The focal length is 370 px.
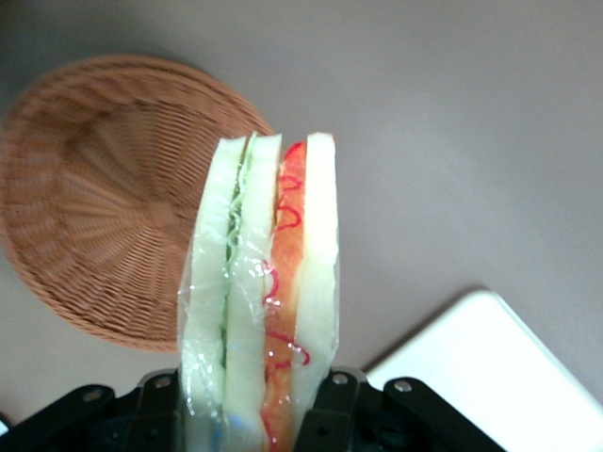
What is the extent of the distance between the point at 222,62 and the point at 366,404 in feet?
1.104

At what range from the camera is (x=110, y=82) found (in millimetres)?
315

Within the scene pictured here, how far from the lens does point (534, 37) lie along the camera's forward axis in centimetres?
35.1

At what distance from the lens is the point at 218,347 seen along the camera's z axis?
104 mm

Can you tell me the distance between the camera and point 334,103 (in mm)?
365

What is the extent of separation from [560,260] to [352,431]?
1.487 ft

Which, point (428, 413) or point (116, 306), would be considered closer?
point (428, 413)

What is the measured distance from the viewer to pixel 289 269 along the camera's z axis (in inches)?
4.28

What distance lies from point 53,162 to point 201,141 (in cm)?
14.9

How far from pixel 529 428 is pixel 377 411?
0.560 m

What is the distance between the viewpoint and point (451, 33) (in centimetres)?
34.7

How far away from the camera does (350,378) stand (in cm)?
11.7

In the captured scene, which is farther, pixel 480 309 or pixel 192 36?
pixel 480 309

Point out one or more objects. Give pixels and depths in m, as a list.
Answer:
- basket (104, 208): 0.384 m
- tray (490, 367): 0.480 m
- sandwich (265, 293): 0.106 m

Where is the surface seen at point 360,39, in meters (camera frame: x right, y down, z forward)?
(0.053, -0.183, 0.346)

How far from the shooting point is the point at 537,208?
0.410 m

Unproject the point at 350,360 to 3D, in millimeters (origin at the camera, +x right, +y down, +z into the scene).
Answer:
(61, 168, 474)
